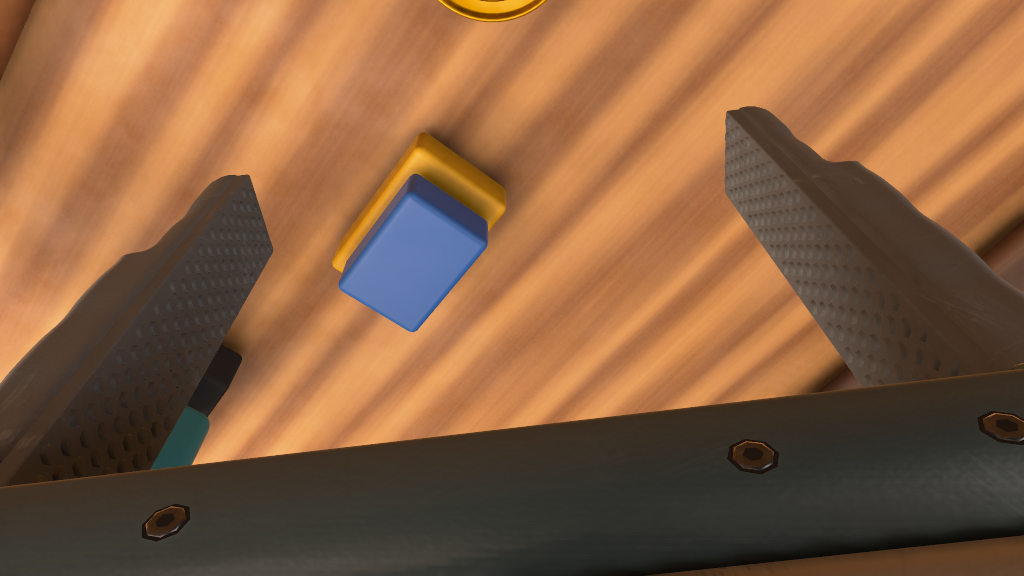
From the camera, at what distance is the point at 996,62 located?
1.320 feet

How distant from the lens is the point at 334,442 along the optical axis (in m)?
0.525

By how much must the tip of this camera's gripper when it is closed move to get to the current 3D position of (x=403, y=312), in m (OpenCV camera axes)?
(-0.052, 0.042, 0.191)

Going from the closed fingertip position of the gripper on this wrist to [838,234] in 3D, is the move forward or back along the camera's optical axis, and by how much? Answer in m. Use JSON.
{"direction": "back", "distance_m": 0.073}

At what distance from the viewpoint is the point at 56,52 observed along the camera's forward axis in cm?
38.8

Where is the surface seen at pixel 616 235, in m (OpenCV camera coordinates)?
(0.063, -0.032, 0.449)

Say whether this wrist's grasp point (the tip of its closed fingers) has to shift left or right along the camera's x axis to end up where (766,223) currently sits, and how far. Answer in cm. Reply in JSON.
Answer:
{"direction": "right", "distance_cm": 6.5}

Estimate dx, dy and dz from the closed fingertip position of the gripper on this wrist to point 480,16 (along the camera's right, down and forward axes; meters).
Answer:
(-0.006, -0.073, 0.074)

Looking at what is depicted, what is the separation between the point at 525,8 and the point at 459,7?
0.082 ft

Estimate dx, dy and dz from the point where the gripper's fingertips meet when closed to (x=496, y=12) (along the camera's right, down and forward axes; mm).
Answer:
(0, -75, 77)

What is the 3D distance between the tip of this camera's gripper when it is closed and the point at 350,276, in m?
0.198

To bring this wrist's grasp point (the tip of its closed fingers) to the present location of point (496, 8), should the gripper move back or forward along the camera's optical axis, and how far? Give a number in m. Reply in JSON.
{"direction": "forward", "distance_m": 0.076}

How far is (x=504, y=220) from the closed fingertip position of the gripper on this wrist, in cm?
23.6

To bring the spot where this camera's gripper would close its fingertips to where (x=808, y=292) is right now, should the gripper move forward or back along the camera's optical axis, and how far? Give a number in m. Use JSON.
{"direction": "back", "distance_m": 0.055}

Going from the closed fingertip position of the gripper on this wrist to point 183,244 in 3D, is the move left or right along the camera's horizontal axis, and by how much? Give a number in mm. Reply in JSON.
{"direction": "left", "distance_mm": 67}

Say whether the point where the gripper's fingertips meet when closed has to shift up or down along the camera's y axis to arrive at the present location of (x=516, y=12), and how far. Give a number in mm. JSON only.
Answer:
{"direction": "up", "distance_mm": 75}

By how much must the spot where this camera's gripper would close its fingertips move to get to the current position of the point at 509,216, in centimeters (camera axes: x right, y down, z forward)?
(0.4, -1.3, 23.5)

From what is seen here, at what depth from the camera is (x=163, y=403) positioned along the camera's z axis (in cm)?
14.3
